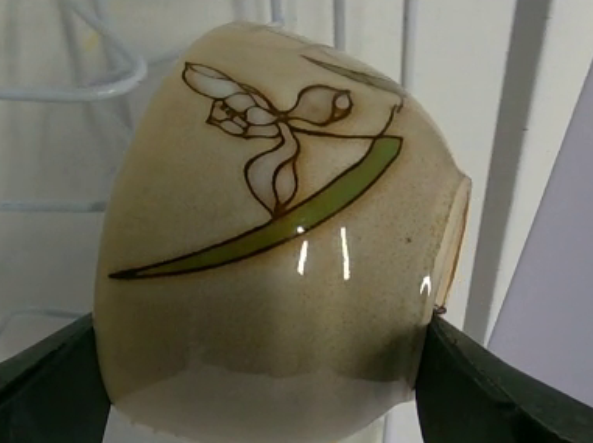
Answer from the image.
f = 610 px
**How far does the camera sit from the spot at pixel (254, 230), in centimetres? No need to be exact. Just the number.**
12

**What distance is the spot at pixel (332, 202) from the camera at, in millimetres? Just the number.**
123

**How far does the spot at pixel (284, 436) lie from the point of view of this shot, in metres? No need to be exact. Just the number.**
0.13

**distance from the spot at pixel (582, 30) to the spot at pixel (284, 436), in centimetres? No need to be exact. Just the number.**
33

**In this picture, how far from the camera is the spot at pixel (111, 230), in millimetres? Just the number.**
123

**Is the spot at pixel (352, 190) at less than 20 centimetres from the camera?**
yes

